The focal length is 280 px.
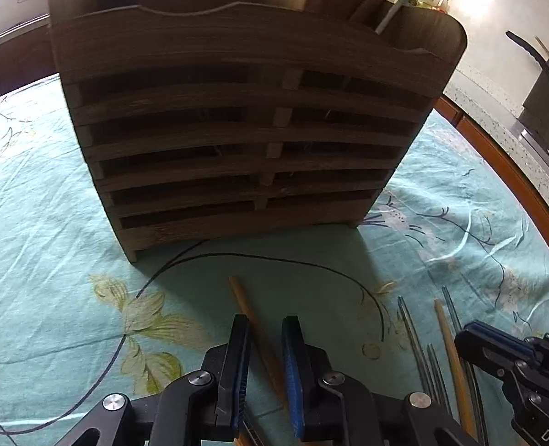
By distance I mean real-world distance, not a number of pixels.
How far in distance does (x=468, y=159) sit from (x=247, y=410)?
15.56 inches

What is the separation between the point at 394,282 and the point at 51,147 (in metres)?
0.293

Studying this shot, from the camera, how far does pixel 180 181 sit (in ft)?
0.391

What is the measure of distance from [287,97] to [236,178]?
47 millimetres

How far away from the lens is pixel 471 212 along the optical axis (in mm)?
240

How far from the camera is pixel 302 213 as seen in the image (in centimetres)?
16.0

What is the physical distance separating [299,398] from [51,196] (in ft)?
0.658

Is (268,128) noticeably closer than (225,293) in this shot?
Yes

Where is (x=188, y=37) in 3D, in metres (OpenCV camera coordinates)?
(-0.024, -0.054, 0.066)

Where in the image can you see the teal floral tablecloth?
(10, 223)

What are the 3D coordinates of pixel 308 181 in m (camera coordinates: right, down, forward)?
(0.017, -0.021, 0.140)

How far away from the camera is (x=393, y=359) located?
13.5 cm

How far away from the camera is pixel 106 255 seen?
0.140m

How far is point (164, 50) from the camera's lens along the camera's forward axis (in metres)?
0.067

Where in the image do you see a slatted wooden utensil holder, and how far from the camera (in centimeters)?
[251,132], 10.5 centimeters

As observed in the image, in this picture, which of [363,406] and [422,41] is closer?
[363,406]

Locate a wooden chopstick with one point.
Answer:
(249,310)

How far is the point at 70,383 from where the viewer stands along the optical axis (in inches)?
3.66

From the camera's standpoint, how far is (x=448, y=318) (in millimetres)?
159

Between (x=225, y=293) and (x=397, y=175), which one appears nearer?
(x=225, y=293)
